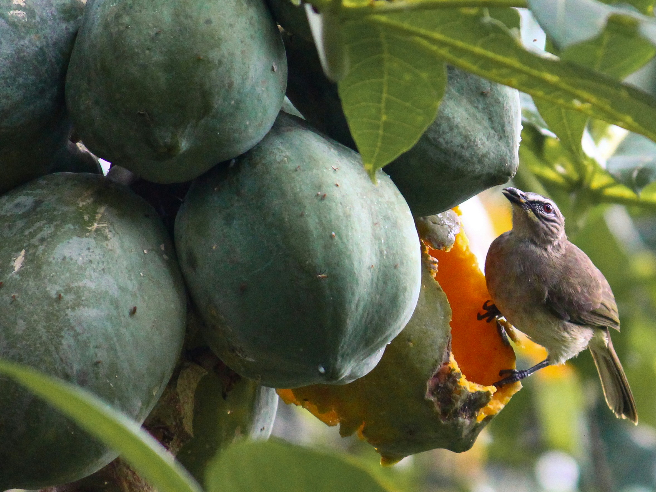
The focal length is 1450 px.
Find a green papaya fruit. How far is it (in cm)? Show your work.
Position in the image: (299, 260)
Endpoints: (259, 143), (340, 381)
Size in pixels = sqrt((340 - 259)**2 + (381 - 143)**2) = 251 px
Actual size ~ 16.2 cm
Distance from the camera = focal length * actual size / size in pixels = 1450 * 16.2 / 251 = 93.6 cm
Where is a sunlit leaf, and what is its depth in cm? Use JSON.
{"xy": [631, 115], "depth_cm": 89.9}
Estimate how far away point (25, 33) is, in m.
0.928
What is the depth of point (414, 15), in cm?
90.4
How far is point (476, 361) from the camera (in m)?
1.176
